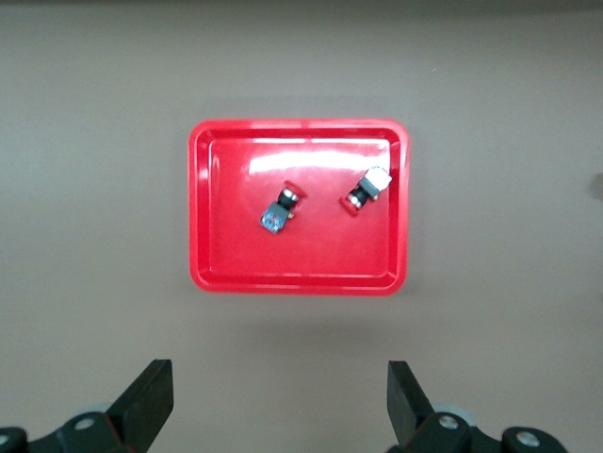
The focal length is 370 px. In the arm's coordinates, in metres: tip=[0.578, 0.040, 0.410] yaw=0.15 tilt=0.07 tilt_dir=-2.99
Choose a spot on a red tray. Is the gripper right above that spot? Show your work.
Red tray: pixel (327, 250)
Where the gripper would land: (317, 246)
Error right in the picture ≈ 0.015 m
Error up in the picture ≈ -0.006 m
Picture right, in the arm's axes = (cos(yaw), sin(yaw)) = (cos(0.15), sin(0.15)) = (0.989, 0.149)
Picture up, in the arm's axes = (-sin(yaw), cos(yaw)) = (-0.149, 0.989)
Move = error right · picture right + error up · picture up = 0.015 · (0.989, 0.149) + (-0.006) · (-0.149, 0.989) = (0.016, -0.004) m
Target = tip + move = (0.578, 0.040) + (0.016, -0.004) = (0.594, 0.036) m
Distance to move = √(0.016² + (-0.004)²) = 0.016 m
Lined up (within 0.02 m)? 0.016 < 0.02, so yes
